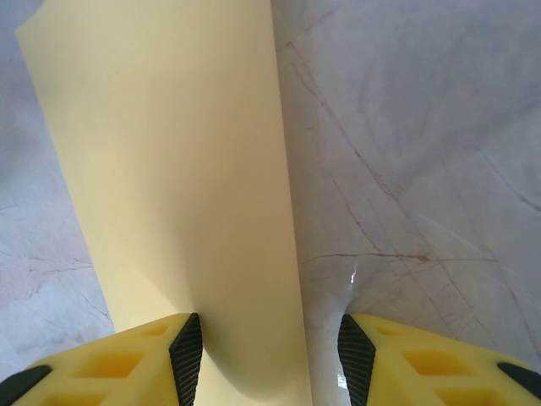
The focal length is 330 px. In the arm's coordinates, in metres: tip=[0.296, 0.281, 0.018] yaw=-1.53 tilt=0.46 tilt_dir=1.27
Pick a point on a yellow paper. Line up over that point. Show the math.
Yellow paper: at (158, 95)
Where the gripper would land: (280, 316)
Error right in the picture ≈ -0.034 m
Error up in the picture ≈ 0.063 m
Picture right, in the arm's axes = (cos(yaw), sin(yaw)) = (cos(-1.53), sin(-1.53)) = (0.041, -0.999)
Picture up, in the arm's axes = (-sin(yaw), cos(yaw)) = (0.999, 0.041)
Move = error right * picture right + error up * picture up = -0.034 * (0.041, -0.999) + 0.063 * (0.999, 0.041) = (0.062, 0.037) m
Target = tip + move = (0.296, 0.281) + (0.062, 0.037) = (0.358, 0.318) m
Length of the move = sqrt(0.062^2 + 0.037^2) = 0.072 m
Lined up before moving (within 0.02 m)? 0.072 >= 0.02, so no
